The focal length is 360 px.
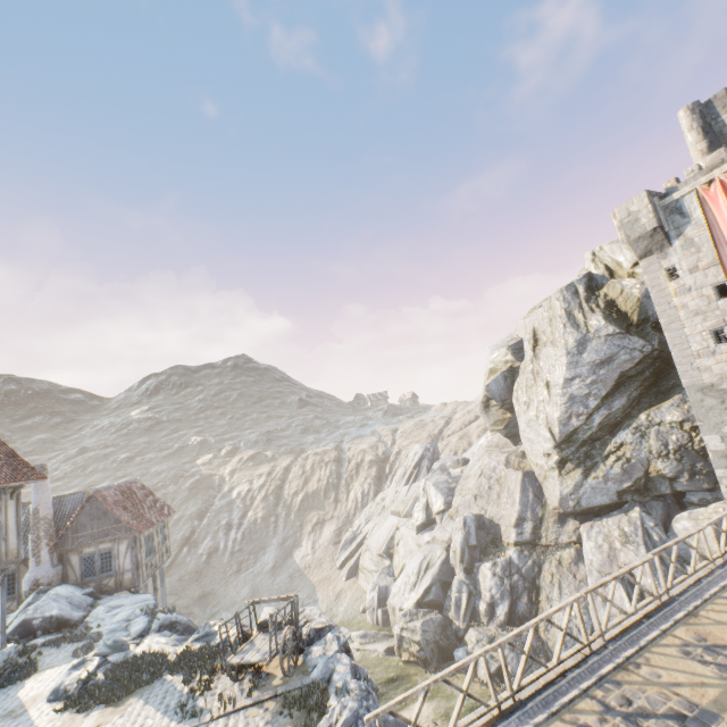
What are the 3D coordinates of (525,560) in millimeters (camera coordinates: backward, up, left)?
(-23797, -12902, -10597)

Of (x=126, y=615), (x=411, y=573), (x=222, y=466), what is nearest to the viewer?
(x=126, y=615)

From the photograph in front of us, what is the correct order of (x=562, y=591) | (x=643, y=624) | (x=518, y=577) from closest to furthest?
(x=643, y=624) < (x=562, y=591) < (x=518, y=577)

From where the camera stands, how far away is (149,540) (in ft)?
78.1

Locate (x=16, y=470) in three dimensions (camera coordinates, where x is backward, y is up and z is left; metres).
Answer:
(-15.00, -4.43, 14.32)

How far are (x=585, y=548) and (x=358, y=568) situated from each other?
2402 cm

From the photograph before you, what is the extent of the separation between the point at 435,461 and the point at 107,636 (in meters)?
31.9

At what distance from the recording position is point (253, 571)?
4181 centimetres

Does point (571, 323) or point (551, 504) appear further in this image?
point (551, 504)

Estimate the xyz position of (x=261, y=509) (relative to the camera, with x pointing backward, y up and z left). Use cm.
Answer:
(-5200, -2088, 1454)

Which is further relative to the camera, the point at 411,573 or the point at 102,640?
the point at 411,573

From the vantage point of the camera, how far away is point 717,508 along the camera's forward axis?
17.6 meters

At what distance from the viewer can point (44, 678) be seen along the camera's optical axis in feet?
42.7

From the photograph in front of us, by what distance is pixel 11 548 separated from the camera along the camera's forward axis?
14.2 m

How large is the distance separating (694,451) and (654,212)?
11913 mm

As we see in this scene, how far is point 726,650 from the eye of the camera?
26.4ft

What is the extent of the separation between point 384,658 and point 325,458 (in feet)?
131

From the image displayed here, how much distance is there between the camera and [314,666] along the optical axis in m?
10.4

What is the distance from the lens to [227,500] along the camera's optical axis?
55.4m

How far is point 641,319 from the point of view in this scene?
66.1 feet

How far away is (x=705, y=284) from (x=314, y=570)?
41084 millimetres

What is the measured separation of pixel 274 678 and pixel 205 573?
38608 millimetres

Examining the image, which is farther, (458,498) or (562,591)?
(458,498)
